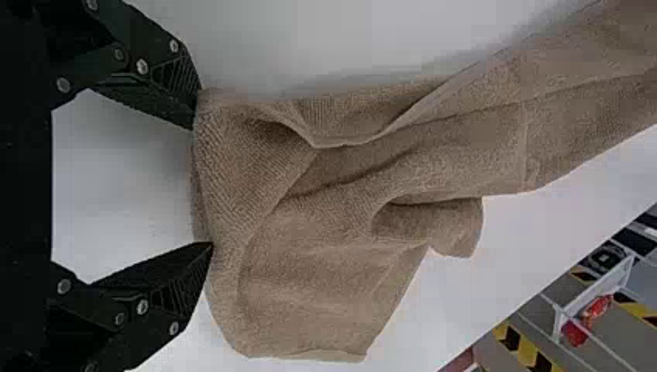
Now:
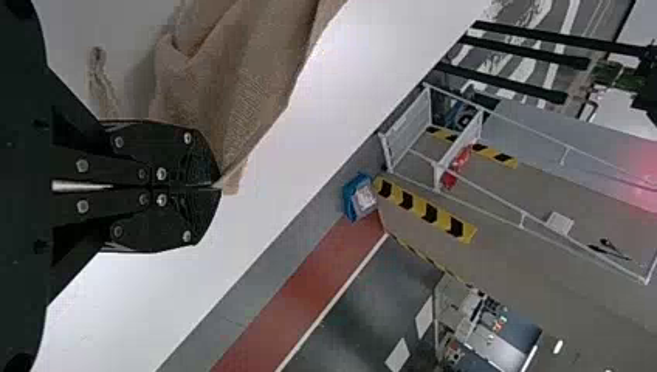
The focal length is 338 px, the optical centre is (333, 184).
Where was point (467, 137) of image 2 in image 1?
[607, 282]
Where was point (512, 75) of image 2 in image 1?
out of view
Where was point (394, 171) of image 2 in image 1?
hidden
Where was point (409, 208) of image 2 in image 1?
[513, 350]
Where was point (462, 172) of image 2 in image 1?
[593, 327]
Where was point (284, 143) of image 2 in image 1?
[393, 336]
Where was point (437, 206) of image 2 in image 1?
[551, 360]
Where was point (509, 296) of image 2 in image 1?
out of view
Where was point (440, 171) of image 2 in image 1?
[564, 318]
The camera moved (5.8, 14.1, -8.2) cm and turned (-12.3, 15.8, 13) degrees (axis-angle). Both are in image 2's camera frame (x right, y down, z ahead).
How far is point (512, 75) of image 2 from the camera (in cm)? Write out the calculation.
Same point in image 1: out of view, so can't triangulate
Depth by eye ≈ 396.4 cm
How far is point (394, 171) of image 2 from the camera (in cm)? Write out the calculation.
Same point in image 1: hidden, so can't triangulate
Depth by eye ≈ 251.2 cm
